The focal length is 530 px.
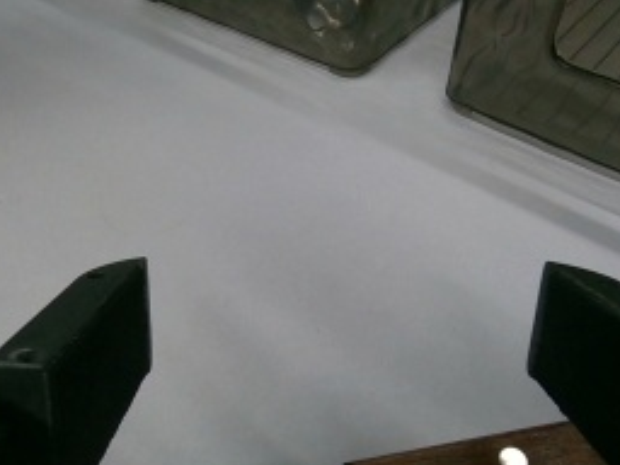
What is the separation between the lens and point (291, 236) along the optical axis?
0.570 ft

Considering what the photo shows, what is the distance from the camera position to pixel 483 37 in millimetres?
183

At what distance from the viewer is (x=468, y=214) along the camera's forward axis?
0.177m

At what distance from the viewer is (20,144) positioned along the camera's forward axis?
0.707 ft

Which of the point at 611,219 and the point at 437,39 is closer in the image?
the point at 611,219

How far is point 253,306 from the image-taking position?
6.17 inches

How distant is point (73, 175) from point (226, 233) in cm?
7.1

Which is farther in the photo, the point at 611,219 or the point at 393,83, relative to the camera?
the point at 393,83

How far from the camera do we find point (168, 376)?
143 mm

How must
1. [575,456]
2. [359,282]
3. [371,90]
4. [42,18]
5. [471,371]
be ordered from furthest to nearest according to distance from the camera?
[42,18] → [371,90] → [359,282] → [471,371] → [575,456]

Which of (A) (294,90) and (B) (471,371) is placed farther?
(A) (294,90)

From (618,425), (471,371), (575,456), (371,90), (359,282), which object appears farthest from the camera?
(371,90)

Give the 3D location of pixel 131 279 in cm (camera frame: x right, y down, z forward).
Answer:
(-2.8, 0.8, 8.2)

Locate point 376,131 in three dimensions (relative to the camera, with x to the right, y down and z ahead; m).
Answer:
(0.025, -0.039, 0.206)

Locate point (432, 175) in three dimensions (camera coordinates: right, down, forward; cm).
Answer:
(4.3, -2.0, 18.9)

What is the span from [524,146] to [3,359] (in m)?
0.185

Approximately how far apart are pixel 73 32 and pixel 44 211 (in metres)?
0.133

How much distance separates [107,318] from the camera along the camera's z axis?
7.4 cm

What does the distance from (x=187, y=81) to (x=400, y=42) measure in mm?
99

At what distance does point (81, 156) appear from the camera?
0.207m

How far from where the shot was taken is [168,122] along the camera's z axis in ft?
0.716

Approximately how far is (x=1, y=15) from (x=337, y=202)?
0.243 metres
